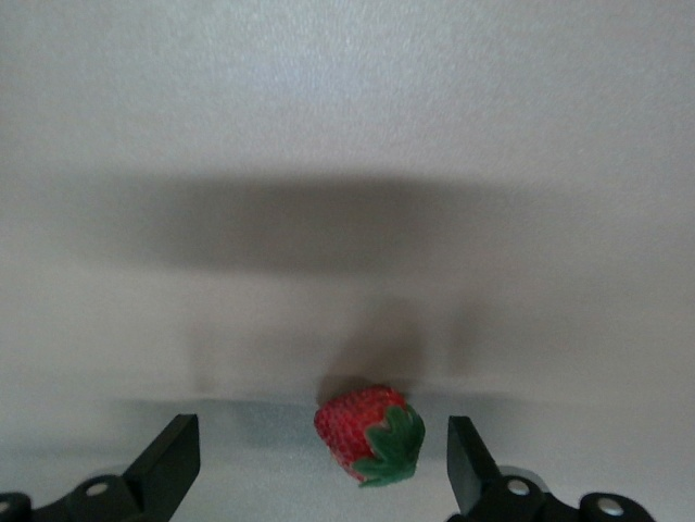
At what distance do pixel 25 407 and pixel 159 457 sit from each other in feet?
0.221

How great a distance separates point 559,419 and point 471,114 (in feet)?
0.383

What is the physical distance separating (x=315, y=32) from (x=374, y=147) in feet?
0.115

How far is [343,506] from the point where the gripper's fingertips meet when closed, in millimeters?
35

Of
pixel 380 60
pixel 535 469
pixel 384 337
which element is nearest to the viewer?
pixel 380 60

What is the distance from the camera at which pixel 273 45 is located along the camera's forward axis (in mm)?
116

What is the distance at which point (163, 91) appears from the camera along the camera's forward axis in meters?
0.119

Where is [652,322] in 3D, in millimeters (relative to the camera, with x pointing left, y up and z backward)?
(-106, -20, -147)

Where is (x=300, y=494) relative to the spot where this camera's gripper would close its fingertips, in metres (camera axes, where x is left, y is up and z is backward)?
(0.010, -0.028, -0.001)

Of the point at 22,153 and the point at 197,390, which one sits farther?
the point at 197,390

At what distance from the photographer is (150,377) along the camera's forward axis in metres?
0.147

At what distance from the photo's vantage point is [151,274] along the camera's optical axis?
0.136 metres

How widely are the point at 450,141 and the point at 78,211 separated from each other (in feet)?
0.379

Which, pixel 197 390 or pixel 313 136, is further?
pixel 197 390

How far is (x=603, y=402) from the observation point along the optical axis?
6.18 inches

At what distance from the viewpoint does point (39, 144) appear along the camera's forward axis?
0.122 metres

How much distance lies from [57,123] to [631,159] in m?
0.173

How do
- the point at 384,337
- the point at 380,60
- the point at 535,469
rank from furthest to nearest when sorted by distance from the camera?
the point at 535,469, the point at 384,337, the point at 380,60

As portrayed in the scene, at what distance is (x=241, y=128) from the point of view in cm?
12.3

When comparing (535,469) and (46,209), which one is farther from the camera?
(535,469)

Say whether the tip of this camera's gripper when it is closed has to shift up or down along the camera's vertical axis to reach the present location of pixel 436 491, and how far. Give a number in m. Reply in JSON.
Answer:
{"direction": "down", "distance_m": 0.028}

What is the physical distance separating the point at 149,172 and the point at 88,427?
0.098 metres

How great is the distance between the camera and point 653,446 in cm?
16.4

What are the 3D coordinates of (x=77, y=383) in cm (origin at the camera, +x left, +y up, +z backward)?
(9.6, -4.1, -14.7)

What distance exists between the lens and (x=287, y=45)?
0.117m

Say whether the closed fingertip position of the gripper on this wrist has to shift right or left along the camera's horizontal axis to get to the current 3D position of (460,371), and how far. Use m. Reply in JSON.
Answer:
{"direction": "right", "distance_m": 0.050}

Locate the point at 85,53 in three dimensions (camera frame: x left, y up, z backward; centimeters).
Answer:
(7.4, 5.9, -11.5)
